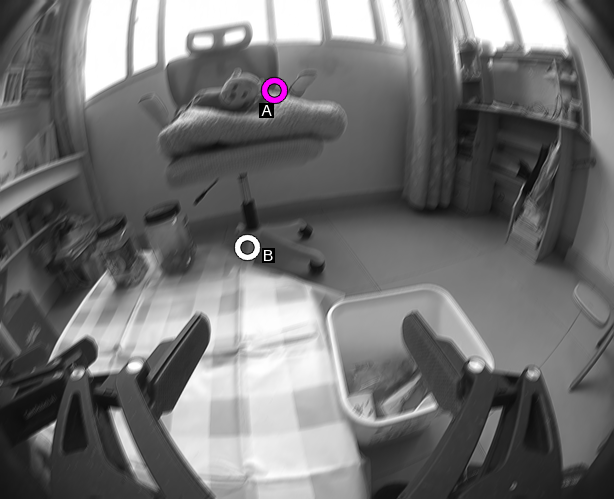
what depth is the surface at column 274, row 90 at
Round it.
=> 31 inches
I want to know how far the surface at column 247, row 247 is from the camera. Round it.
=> 35 inches
